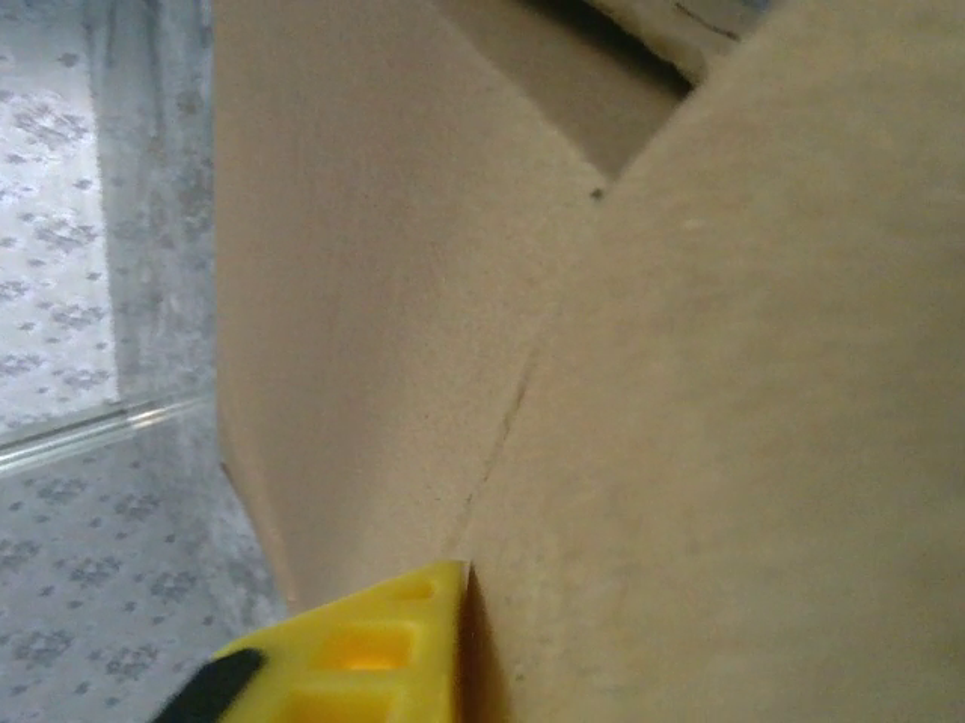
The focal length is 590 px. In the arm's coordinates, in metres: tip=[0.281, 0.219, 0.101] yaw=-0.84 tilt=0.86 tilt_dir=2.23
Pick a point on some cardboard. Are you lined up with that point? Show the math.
Cardboard: pixel (665, 399)
Going straight down, the gripper lands at: (491, 584)
Offset right in the image ≈ 0.025 m
Offset up in the image ≈ 0.040 m
Image right, in the arm's axes = (cos(yaw), sin(yaw)) = (cos(-0.84), sin(-0.84)) = (0.667, -0.745)
Image up, in the arm's axes = (-sin(yaw), cos(yaw)) = (0.745, 0.667)
Move = offset right * image right + offset up * image up = 0.025 * (0.667, -0.745) + 0.040 * (0.745, 0.667) = (0.046, 0.008) m
Goal = tip + move = (0.281, 0.219) + (0.046, 0.008) = (0.327, 0.227) m
Distance to move = sqrt(0.046^2 + 0.008^2) = 0.047 m
Lined up (within 0.02 m)? 0.047 >= 0.02, so no
